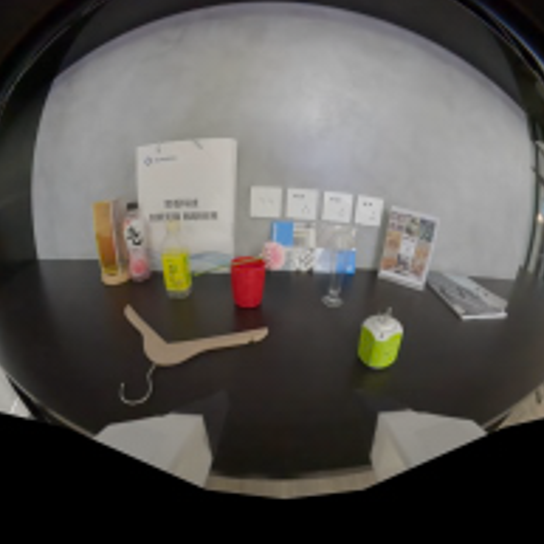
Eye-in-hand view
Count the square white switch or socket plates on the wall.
Four
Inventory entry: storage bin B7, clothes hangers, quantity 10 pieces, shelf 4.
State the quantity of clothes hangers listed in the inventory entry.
The entry lists 10 pieces.
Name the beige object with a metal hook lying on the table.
A clothes hanger
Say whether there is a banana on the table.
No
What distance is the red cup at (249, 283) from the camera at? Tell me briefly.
Around 0.480 metres.
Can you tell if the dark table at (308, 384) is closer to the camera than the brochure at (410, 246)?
Yes.
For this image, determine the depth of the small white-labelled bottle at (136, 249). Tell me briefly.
Maybe 0.550 metres.
